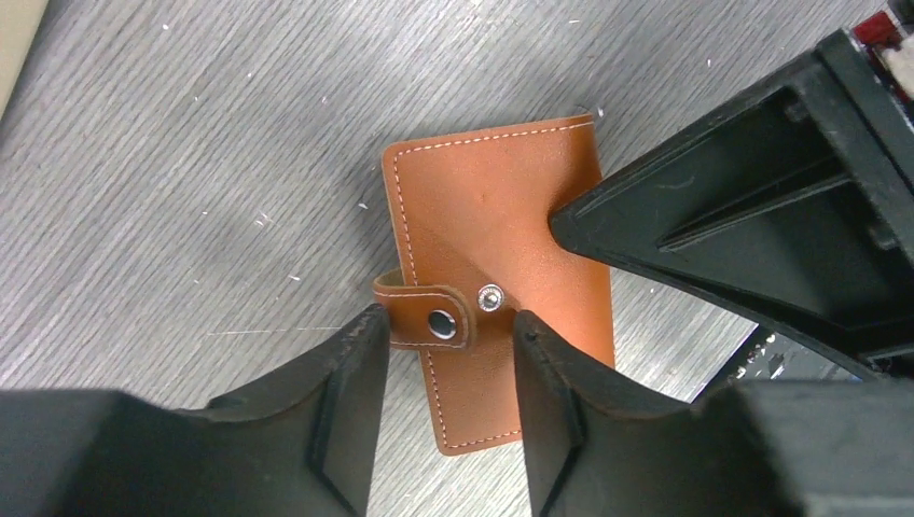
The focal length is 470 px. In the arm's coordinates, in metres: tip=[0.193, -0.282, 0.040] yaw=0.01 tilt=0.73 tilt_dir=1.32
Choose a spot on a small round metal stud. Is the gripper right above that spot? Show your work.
Small round metal stud: at (489, 293)
Going straight down, the gripper lands at: (448, 317)
Error right in the picture ≈ 0.013 m
Error up in the picture ≈ 0.008 m
Picture right, in the arm's axes = (cos(yaw), sin(yaw)) = (cos(0.01), sin(0.01)) = (1.000, 0.010)
Picture up, in the arm's axes = (-sin(yaw), cos(yaw)) = (-0.010, 1.000)
Move = error right · picture right + error up · picture up = 0.013 · (1.000, 0.010) + 0.008 · (-0.010, 1.000) = (0.013, 0.008) m
Target = tip + move = (0.193, -0.282) + (0.013, 0.008) = (0.206, -0.274) m
Length of the move = √(0.013² + 0.008²) = 0.015 m
Lined up (within 0.02 m)? 0.015 < 0.02, so yes
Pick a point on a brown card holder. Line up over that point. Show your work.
Brown card holder: at (478, 183)
Going straight down, the gripper lands at: (448, 317)
Error right in the picture ≈ 0.008 m
Error up in the picture ≈ 0.042 m
Picture right, in the arm's axes = (cos(yaw), sin(yaw)) = (cos(0.01), sin(0.01)) = (1.000, 0.010)
Picture up, in the arm's axes = (-sin(yaw), cos(yaw)) = (-0.010, 1.000)
Move = error right · picture right + error up · picture up = 0.008 · (1.000, 0.010) + 0.042 · (-0.010, 1.000) = (0.008, 0.042) m
Target = tip + move = (0.193, -0.282) + (0.008, 0.042) = (0.201, -0.240) m
Length of the move = √(0.008² + 0.042²) = 0.043 m
Already lined up (within 0.02 m)? 0.043 ≥ 0.02, so no
